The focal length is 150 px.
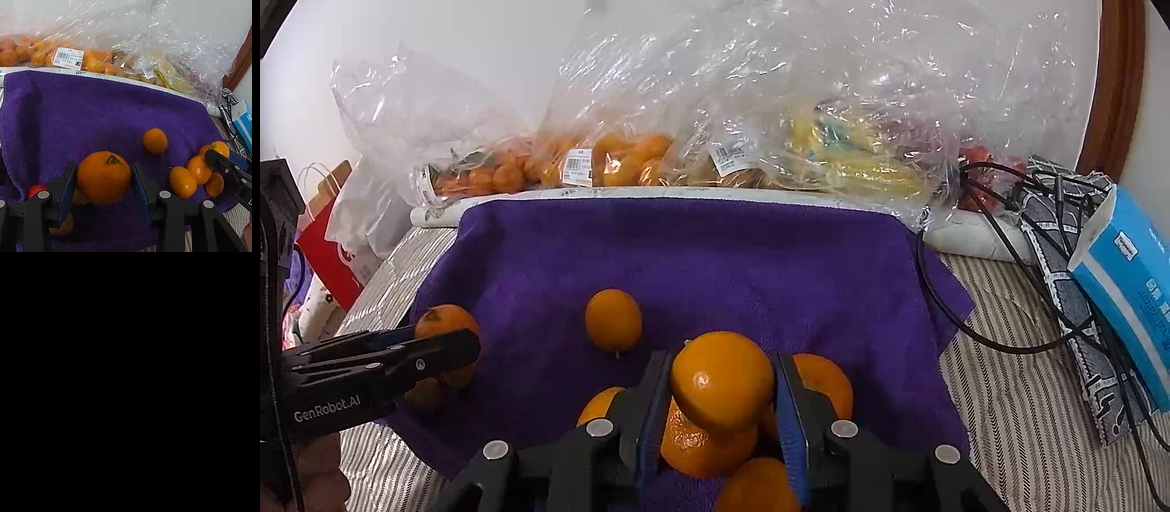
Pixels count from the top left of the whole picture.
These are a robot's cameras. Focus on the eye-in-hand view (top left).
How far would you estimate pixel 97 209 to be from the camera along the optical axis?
12.9cm

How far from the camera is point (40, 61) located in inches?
8.97

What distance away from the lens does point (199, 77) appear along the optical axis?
307mm

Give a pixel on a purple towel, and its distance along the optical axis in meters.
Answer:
(81, 116), 0.193 meters

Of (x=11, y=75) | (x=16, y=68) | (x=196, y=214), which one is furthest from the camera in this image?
(x=16, y=68)

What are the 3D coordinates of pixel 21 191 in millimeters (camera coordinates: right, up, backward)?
(-82, -54, -91)

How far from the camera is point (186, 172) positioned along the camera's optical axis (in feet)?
0.55

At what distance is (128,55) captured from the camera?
0.929 ft

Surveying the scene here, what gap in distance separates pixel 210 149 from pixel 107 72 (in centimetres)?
21.4

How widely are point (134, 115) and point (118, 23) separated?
19.4cm

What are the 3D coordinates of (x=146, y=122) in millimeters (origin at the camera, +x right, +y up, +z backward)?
(33, 5, -236)

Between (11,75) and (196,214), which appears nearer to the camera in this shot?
(196,214)

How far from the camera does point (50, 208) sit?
64 mm

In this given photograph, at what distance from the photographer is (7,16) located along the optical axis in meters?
0.15

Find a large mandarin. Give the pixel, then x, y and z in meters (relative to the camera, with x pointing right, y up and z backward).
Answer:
(104,176), at (-0.014, -0.034, -0.094)

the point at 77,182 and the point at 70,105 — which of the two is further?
the point at 70,105

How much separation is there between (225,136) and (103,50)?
369mm

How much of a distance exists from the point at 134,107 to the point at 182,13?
31.3 centimetres

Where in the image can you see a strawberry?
[36, 190]

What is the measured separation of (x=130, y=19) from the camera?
0.26 m
